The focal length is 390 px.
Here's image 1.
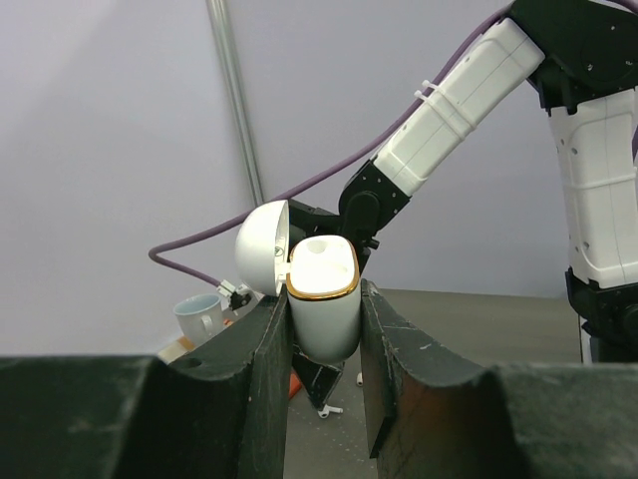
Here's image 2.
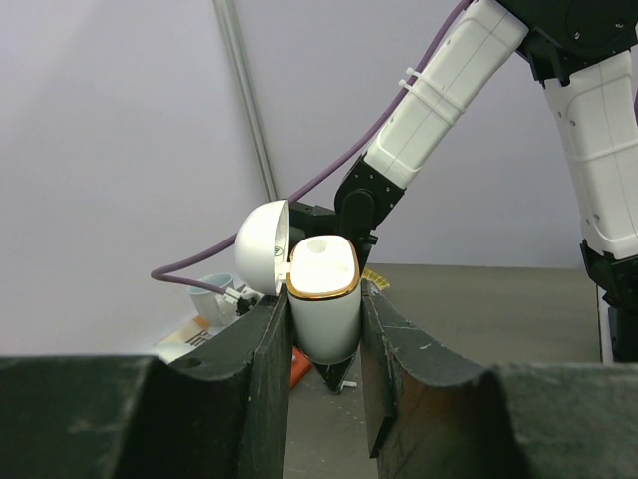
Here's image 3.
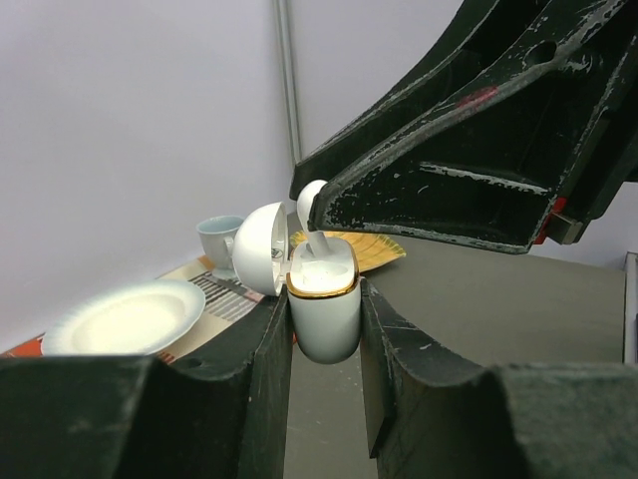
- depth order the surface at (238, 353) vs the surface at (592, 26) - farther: surface at (592, 26)
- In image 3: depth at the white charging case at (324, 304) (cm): 11.2
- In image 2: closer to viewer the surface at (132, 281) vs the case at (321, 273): case at (321, 273)
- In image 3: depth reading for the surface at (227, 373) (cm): 6.4
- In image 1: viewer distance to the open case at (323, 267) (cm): 12.4
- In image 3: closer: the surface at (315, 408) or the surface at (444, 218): surface at (444, 218)
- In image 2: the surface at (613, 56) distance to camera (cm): 32.7
